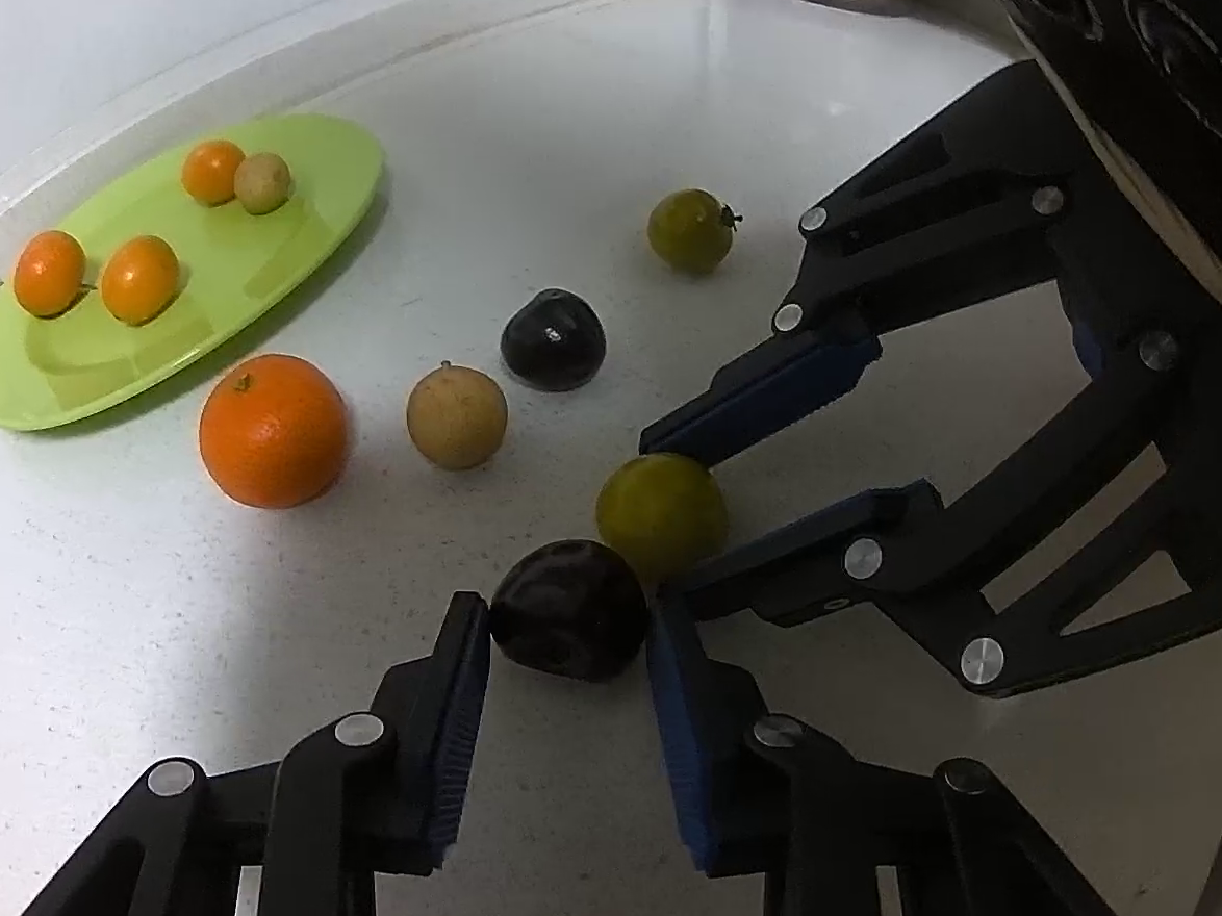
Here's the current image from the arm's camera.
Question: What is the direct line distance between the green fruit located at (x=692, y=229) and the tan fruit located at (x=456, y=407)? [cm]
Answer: 9.8

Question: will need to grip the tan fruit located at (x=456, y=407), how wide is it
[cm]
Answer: 2.5

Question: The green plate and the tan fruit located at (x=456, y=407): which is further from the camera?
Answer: green plate

